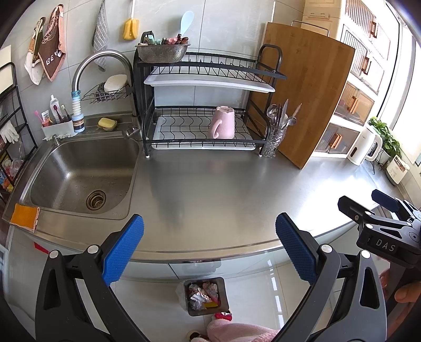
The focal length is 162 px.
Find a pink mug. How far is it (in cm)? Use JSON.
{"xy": [223, 122], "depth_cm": 51.1}
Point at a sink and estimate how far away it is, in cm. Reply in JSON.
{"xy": [79, 174], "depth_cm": 65.6}
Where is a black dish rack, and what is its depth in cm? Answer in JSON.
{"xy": [198, 107], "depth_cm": 65.6}
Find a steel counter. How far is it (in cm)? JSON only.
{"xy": [224, 190], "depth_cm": 45.5}
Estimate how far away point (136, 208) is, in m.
0.378
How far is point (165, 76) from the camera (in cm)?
36.8
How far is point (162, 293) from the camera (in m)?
0.785
